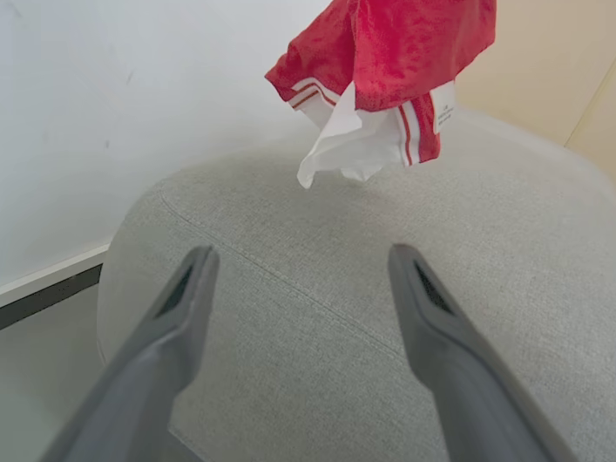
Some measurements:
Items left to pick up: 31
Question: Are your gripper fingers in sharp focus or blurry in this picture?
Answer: Blurry

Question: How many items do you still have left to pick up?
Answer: I still have 31 items left to pick up.

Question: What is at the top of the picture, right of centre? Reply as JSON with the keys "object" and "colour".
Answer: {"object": "crumpled item with striped edges", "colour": "red and white"}

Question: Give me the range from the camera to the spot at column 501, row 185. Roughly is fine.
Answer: 56 cm.

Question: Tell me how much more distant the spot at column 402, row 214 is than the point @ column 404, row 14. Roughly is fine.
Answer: 18 cm.

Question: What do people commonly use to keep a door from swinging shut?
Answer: A doorstop

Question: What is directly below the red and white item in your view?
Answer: A grey fabric-like surface

